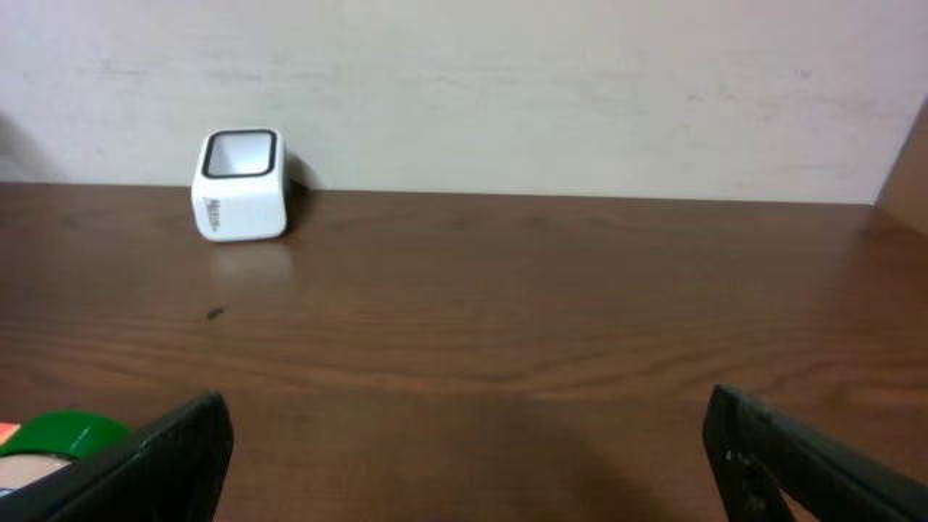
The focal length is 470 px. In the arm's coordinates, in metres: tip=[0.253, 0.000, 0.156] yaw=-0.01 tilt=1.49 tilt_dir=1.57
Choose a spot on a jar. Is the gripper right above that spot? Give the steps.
Jar: at (58, 435)
Spot straight below the gripper: below the picture
Gap right in the picture ≈ -0.180 m
Gap up in the picture ≈ 0.075 m
Picture right, in the arm's axes = (cos(yaw), sin(yaw)) = (cos(-0.01), sin(-0.01)) = (1.000, -0.010)
Picture up, in the arm's axes = (-sin(yaw), cos(yaw)) = (0.010, 1.000)
Move = gap right × picture right + gap up × picture up = -0.180 × (1.000, -0.010) + 0.075 × (0.010, 1.000) = (-0.179, 0.077) m
Goal = tip + move = (0.253, 0.000) + (-0.179, 0.077) = (0.074, 0.077) m
Length of the move = √((-0.179)² + 0.077²) = 0.195 m
Lined up (within 0.02 m)? 0.195 ≥ 0.02, so no
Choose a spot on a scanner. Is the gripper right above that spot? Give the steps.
Scanner: at (239, 184)
Spot straight below the gripper: below the picture
Gap right in the picture ≈ -0.224 m
Gap up in the picture ≈ 0.376 m
Picture right, in the arm's axes = (cos(yaw), sin(yaw)) = (cos(-0.01), sin(-0.01)) = (1.000, -0.010)
Picture up, in the arm's axes = (-sin(yaw), cos(yaw)) = (0.010, 1.000)
Move = gap right × picture right + gap up × picture up = -0.224 × (1.000, -0.010) + 0.376 × (0.010, 1.000) = (-0.220, 0.378) m
Goal = tip + move = (0.253, 0.000) + (-0.220, 0.378) = (0.033, 0.378) m
Length of the move = √((-0.220)² + 0.378²) = 0.437 m
Lined up (within 0.02 m)? 0.437 ≥ 0.02, so no
